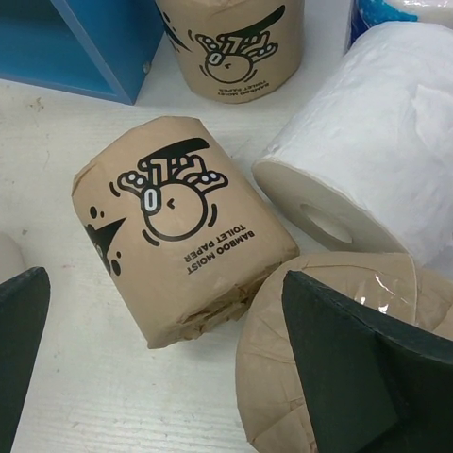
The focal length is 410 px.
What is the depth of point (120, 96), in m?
0.358
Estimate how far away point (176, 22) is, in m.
0.267
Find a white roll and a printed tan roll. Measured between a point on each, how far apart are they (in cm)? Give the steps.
White roll: pixel (385, 159), depth ≈ 19.1 cm
Printed tan roll: pixel (191, 238), depth ≈ 21.5 cm
Difference in the image plane ≈ 9.8 cm
Depth difference = 21.5 - 19.1 = 2.4 cm
Distance = sqrt(difference in the image plane^2 + depth difference^2) = sqrt(9.8^2 + 2.4^2) = 10.1 cm
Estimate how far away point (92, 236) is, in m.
0.255
